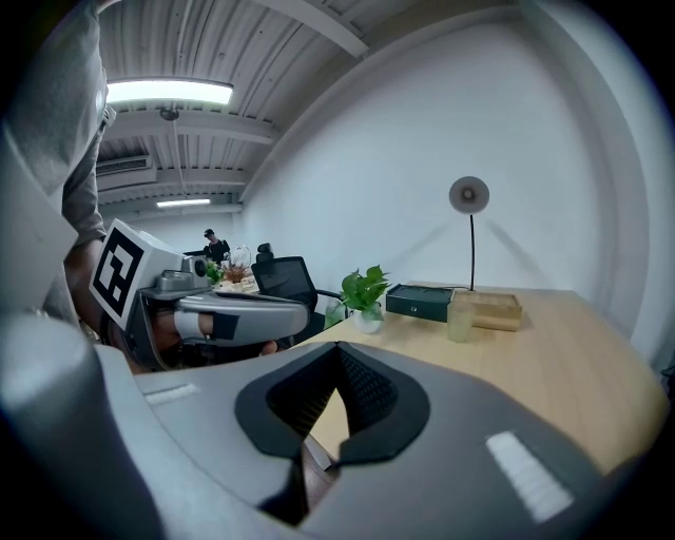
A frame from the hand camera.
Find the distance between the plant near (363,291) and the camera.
About 47.9 centimetres.
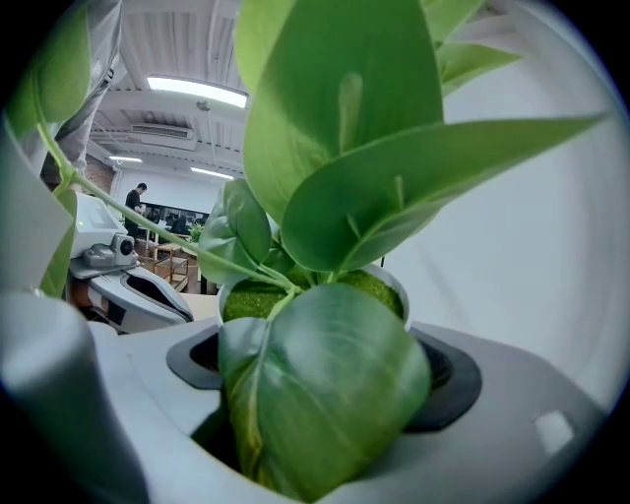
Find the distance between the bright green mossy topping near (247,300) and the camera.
About 9.5 centimetres.
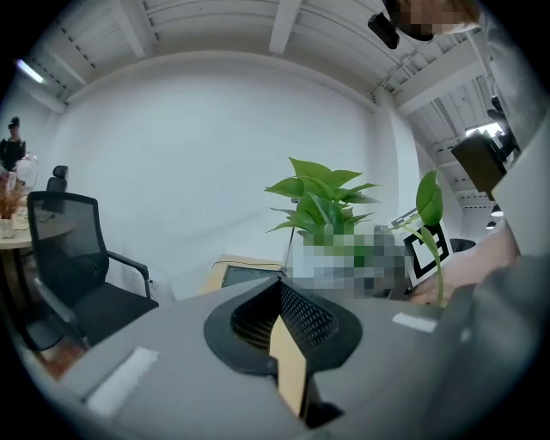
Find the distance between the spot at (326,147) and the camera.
About 96.3 centimetres.
